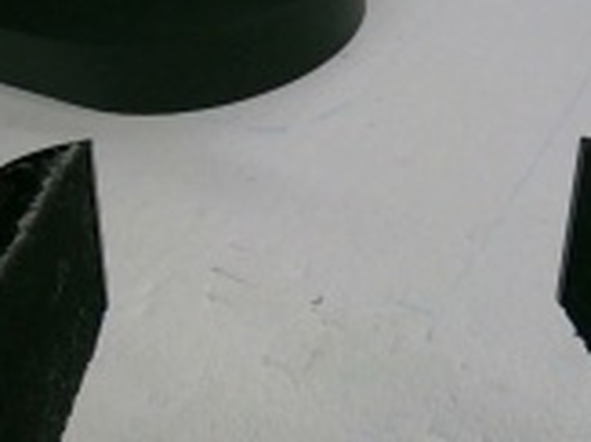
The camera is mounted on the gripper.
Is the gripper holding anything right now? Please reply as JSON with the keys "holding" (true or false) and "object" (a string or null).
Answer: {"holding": false, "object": null}
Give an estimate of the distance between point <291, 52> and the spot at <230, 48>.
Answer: 1.0 inches
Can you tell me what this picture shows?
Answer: Two dark gripper fingers stand open over a pale, scuffed surface, with part of a dark, round-edged object at the top left.
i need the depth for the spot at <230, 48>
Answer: 11.2 inches
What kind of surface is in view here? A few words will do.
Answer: A whitish, lightly marked surface
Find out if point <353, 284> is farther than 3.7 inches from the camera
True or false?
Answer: true
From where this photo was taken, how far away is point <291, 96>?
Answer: 11.7 inches
